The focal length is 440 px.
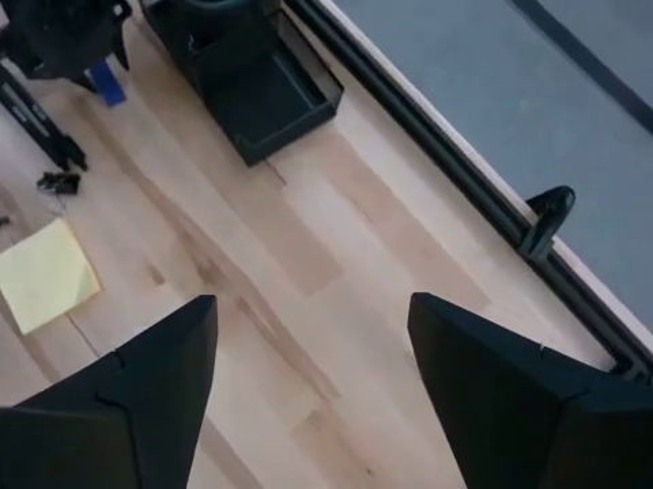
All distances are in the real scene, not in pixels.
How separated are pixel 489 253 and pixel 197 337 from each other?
0.392m

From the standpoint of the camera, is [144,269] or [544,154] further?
[544,154]

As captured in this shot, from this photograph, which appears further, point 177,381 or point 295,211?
point 295,211

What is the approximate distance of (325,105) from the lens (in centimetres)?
39.4

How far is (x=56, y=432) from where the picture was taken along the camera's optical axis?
3.9 cm

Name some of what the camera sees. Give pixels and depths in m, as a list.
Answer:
- black rail (461, 162): 0.434 m

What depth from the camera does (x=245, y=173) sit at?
419 mm

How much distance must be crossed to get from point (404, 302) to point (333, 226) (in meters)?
0.095

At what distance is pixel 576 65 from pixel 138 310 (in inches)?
62.93

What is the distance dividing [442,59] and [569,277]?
1191 millimetres

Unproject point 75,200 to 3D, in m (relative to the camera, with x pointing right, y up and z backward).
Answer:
(-0.233, 0.041, -0.392)

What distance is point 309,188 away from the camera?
42.5cm

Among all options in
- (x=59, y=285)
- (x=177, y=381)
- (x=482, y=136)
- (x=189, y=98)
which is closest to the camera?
(x=177, y=381)

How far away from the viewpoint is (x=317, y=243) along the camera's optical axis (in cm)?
41.5

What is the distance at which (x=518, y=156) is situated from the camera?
55.08 inches

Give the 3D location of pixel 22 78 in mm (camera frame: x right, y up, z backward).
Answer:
(-300, 165, -409)

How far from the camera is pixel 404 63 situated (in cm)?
141.1

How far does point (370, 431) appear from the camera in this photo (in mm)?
387
